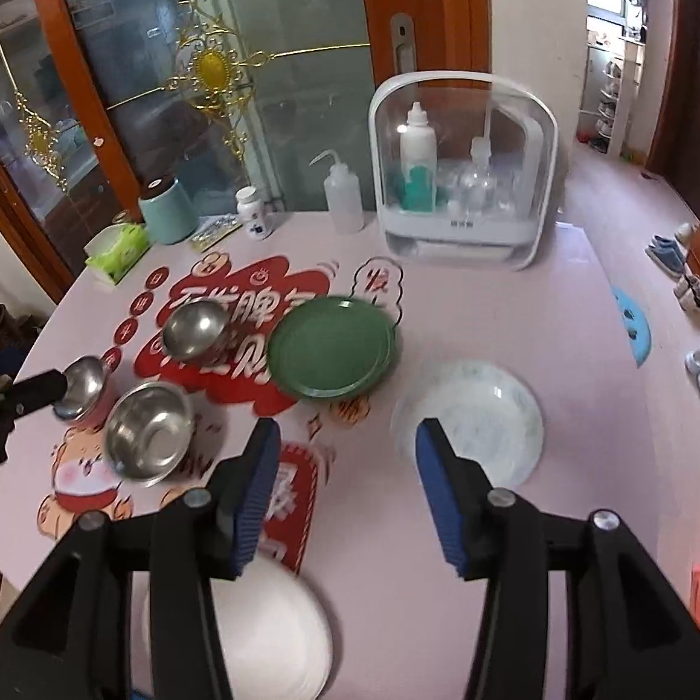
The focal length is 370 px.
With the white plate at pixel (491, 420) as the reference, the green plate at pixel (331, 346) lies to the left in the picture.
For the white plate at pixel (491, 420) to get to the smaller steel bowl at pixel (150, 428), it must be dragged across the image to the left.
